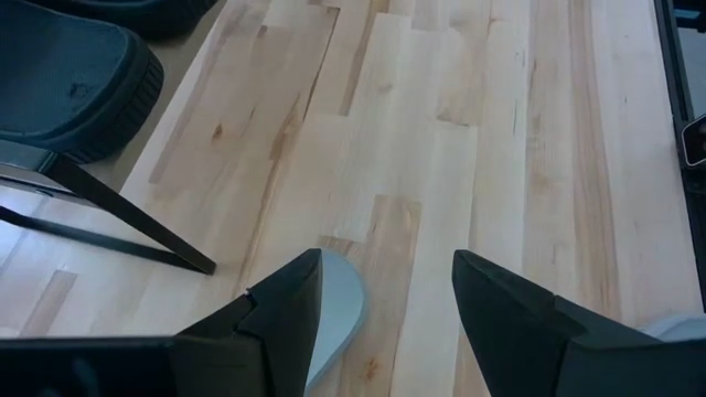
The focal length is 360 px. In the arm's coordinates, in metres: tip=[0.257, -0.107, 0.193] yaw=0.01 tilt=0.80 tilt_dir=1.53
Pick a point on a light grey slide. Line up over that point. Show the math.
Light grey slide: pixel (344, 299)
Where the gripper would land: (359, 332)
Error right in the image ≈ -0.012 m
Error up in the image ≈ 0.021 m
Image right, in the arm's axes = (cos(yaw), sin(yaw)) = (cos(0.01), sin(0.01)) = (1.000, 0.010)
Image up, in the arm's axes = (-sin(yaw), cos(yaw)) = (-0.010, 1.000)
Move = error right × image right + error up × image up = -0.012 × (1.000, 0.010) + 0.021 × (-0.010, 1.000) = (-0.012, 0.021) m
New position = tip + move = (0.257, -0.107) + (-0.012, 0.021) = (0.245, -0.086) m
Length of the move = √((-0.012)² + 0.021²) = 0.024 m
Lined up to begin with (within 0.02 m)? 0.024 ≥ 0.02, so no
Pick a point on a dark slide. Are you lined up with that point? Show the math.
Dark slide: pixel (82, 75)
Where the gripper would land: (359, 332)
Error right in the image ≈ -0.129 m
Error up in the image ≈ 0.088 m
Image right, in the arm's axes = (cos(yaw), sin(yaw)) = (cos(0.01), sin(0.01)) = (1.000, 0.010)
Image up, in the arm's axes = (-sin(yaw), cos(yaw)) = (-0.010, 1.000)
Move = error right × image right + error up × image up = -0.129 × (1.000, 0.010) + 0.088 × (-0.010, 1.000) = (-0.130, 0.087) m
New position = tip + move = (0.257, -0.107) + (-0.130, 0.087) = (0.127, -0.020) m
Length of the move = √((-0.130)² + 0.087²) = 0.156 m
Lined up (within 0.02 m)? 0.156 ≥ 0.02, so no
